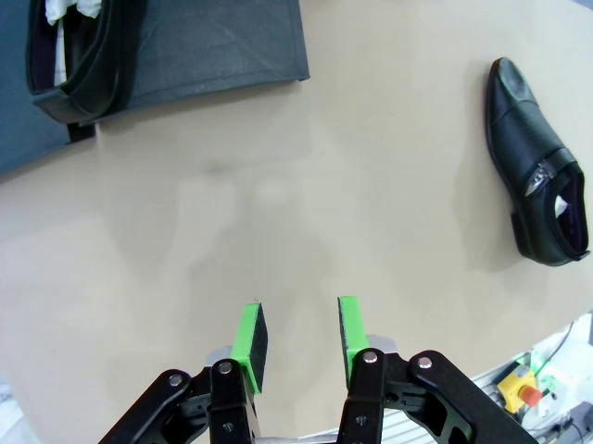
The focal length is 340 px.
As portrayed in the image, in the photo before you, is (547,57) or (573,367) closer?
(547,57)

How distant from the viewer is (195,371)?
1.129ft

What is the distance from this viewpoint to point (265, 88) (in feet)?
1.090

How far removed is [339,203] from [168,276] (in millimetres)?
196

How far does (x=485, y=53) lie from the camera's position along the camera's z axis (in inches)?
14.39

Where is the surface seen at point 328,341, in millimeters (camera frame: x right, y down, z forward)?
(35, 128, 363)

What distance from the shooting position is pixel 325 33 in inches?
13.19

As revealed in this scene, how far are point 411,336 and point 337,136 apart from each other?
250 mm

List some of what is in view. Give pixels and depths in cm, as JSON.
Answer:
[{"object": "table", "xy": [279, 204], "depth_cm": 34.4}]

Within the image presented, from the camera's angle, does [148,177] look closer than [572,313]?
Yes

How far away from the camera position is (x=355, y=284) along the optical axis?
1.189ft

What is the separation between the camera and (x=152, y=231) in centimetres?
32.7

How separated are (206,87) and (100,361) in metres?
0.323

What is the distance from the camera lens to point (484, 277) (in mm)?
388

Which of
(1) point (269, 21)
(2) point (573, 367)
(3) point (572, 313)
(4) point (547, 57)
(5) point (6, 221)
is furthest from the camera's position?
(2) point (573, 367)

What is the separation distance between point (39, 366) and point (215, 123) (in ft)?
1.242

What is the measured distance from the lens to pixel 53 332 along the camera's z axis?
0.315 m

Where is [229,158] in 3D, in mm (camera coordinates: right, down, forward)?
(-69, -70, 333)
